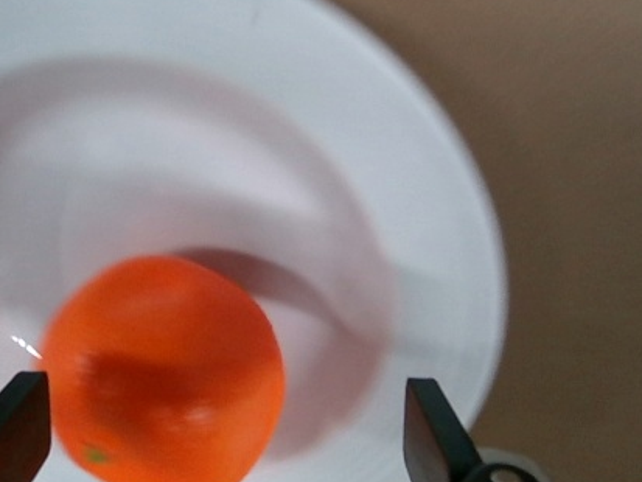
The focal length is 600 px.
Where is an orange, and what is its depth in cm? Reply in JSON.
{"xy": [163, 380], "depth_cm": 15.4}
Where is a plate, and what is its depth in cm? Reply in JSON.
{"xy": [153, 66], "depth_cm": 16.4}
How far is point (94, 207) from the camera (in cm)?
19.4
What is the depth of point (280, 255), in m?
0.194
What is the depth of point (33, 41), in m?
0.161
